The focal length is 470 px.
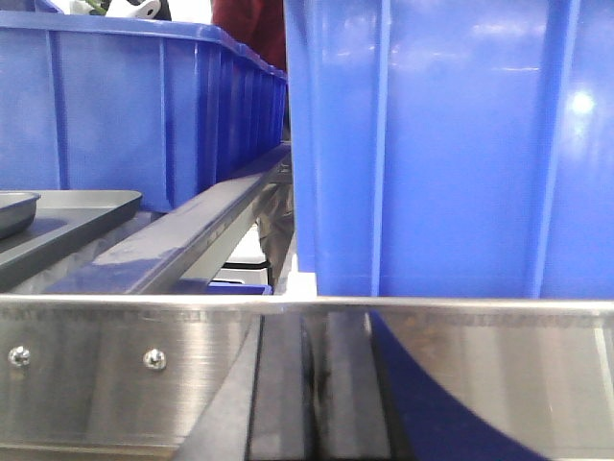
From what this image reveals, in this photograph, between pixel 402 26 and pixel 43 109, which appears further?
pixel 43 109

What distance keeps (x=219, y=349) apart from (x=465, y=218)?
0.373ft

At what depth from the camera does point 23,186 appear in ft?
1.458

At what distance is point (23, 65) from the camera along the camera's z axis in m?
0.417

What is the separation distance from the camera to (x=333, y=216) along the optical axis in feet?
0.632

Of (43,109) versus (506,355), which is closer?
(506,355)

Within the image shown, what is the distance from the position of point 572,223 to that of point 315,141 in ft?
0.365

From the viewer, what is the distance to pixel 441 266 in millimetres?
200

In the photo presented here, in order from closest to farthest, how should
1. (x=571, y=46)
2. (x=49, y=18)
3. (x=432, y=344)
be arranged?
1. (x=571, y=46)
2. (x=432, y=344)
3. (x=49, y=18)

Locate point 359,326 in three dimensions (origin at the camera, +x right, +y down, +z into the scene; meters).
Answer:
(0.011, 0.024, 0.104)

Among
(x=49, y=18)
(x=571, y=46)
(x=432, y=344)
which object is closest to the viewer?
(x=571, y=46)

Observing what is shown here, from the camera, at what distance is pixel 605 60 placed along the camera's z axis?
0.180 m

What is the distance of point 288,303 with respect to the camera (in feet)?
0.766

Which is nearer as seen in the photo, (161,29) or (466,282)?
(466,282)

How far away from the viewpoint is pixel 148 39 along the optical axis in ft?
1.349

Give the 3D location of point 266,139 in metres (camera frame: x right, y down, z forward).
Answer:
(-0.064, -0.120, 0.755)

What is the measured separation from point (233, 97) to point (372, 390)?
1.578ft

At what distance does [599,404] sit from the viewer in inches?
7.74

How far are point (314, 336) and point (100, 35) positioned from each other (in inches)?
15.62

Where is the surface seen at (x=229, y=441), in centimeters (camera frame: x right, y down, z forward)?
(-1.1, 3.4, 7.2)

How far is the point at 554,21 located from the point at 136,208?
1.130 feet

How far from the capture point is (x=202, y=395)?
7.79 inches

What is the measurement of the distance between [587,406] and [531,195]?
0.089 meters
